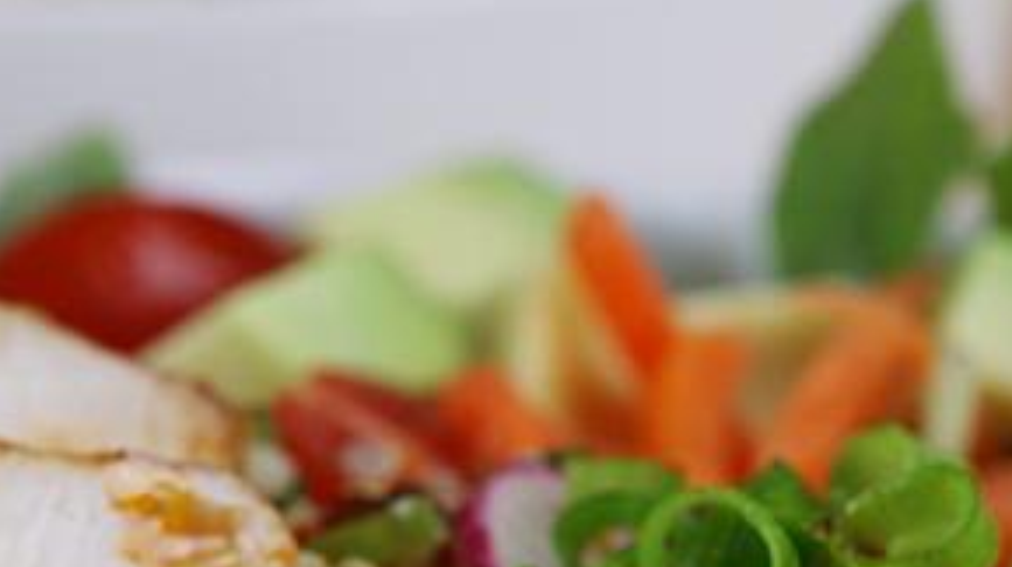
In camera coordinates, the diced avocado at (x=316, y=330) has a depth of 17.4 in.
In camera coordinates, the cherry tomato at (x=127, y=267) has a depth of 17.8 in.
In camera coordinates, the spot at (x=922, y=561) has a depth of 14.8 in.
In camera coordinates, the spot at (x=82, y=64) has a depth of 20.0 in.
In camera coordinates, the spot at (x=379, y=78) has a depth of 20.5 in.
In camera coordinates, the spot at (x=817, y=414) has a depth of 17.0 in.
